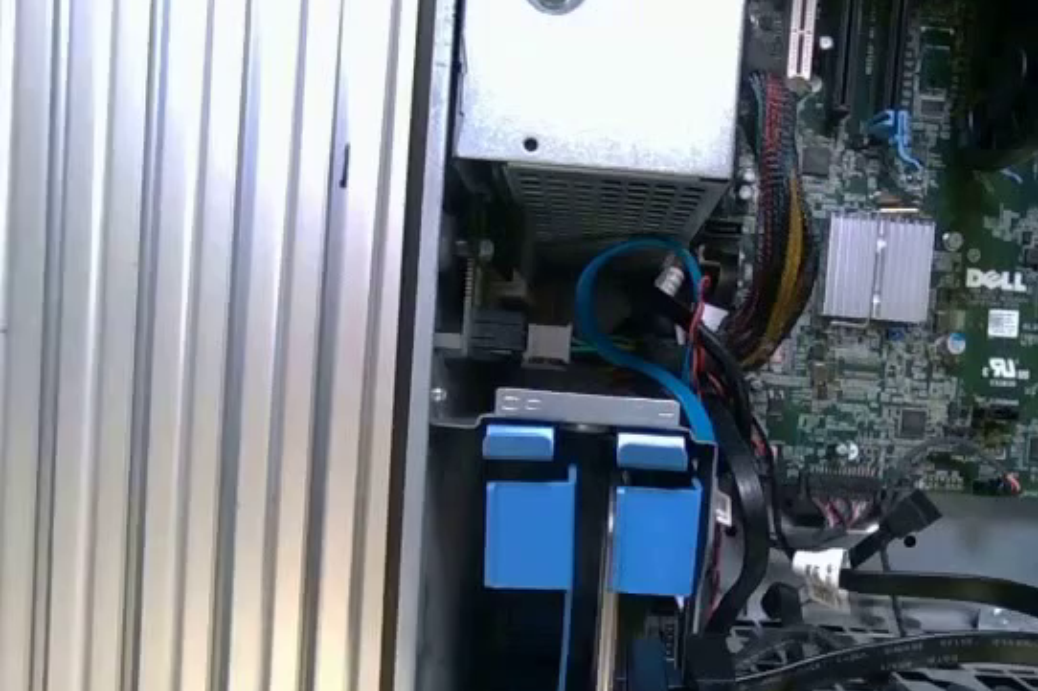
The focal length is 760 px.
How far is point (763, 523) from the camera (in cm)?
21.7
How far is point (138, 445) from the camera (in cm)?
33.2
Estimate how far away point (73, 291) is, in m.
0.325
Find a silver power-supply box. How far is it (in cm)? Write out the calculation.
Pixel: (598, 71)
Edge pixels: (458, 105), (736, 105)
Size in pixels = 736 − 458 = 278 px
Real size ≈ 6.2 cm
Depth = focal length × real size / size in pixels = 760 × 6.2 / 278 = 16.9 cm
